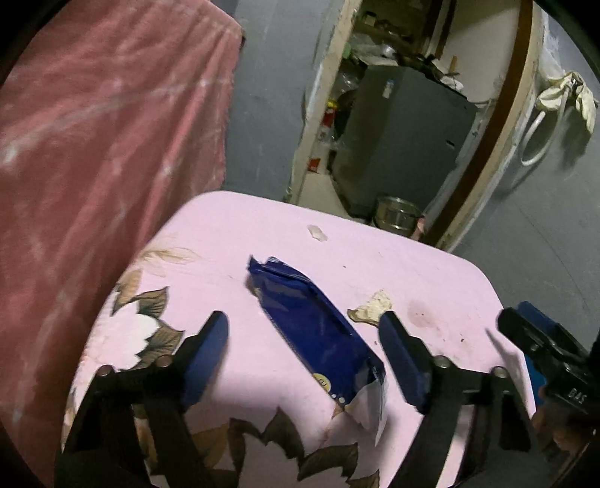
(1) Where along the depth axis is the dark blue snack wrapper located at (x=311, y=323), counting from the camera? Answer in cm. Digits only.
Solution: 13.6
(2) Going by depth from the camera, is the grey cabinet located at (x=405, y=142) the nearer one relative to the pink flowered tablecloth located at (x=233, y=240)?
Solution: no
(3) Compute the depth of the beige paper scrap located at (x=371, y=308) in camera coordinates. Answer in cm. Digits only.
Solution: 18.7
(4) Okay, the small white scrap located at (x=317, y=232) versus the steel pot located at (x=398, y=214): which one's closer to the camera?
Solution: small white scrap
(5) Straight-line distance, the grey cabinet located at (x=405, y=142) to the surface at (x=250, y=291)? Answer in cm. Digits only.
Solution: 107.3
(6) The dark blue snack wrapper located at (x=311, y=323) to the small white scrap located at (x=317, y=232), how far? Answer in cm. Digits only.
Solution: 12.5
